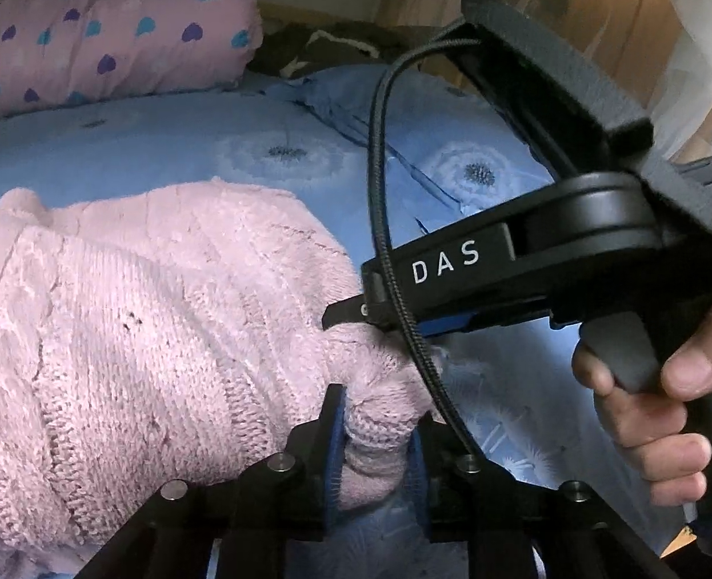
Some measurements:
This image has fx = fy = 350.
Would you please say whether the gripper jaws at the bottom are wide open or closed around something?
Closed around some fabric
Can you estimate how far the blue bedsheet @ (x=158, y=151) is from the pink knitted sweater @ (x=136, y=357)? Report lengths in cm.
36.1 centimetres
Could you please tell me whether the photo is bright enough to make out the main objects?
Yes, bright enough
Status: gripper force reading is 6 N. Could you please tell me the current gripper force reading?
6 N
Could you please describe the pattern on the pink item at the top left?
It has a pattern of purple and blue hearts.
